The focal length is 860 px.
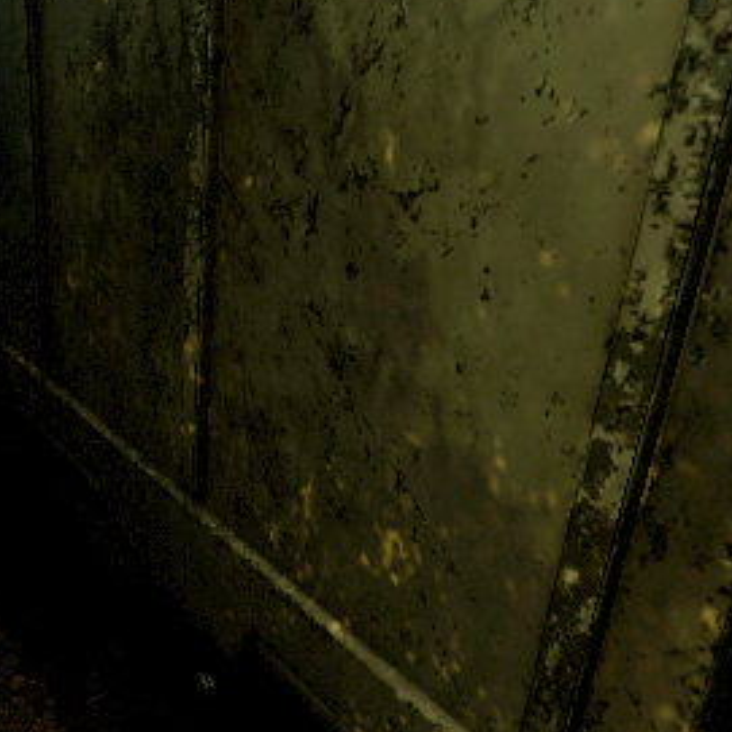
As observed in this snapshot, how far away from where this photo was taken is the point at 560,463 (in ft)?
4.87

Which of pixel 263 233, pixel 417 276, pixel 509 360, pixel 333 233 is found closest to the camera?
pixel 509 360

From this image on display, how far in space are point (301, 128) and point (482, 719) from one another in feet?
4.24

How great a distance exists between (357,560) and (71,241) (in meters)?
1.83

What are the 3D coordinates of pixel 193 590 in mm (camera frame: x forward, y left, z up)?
(2579, 542, -704)

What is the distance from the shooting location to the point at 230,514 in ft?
7.85

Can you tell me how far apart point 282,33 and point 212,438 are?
3.47ft

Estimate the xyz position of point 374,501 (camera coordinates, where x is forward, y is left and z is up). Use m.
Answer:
(1.88, -0.01, -0.30)

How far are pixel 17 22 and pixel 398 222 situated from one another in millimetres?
2327

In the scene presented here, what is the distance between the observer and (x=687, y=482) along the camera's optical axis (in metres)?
1.29

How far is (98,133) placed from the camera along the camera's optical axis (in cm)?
283

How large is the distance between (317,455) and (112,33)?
1.51 metres

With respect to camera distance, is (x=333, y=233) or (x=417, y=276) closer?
(x=417, y=276)

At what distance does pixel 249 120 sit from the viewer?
212cm

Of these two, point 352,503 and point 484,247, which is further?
point 352,503

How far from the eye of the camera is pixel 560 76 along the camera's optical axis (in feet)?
4.70

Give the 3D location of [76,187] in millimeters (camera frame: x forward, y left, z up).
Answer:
(3027, 1028, 615)

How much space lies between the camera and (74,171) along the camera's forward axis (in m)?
3.03

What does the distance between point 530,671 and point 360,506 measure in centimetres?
53

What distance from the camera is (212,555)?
2.45m

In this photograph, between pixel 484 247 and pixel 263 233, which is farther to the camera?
pixel 263 233

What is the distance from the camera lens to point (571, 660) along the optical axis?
4.70 ft

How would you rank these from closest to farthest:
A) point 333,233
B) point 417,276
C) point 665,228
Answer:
point 665,228 → point 417,276 → point 333,233
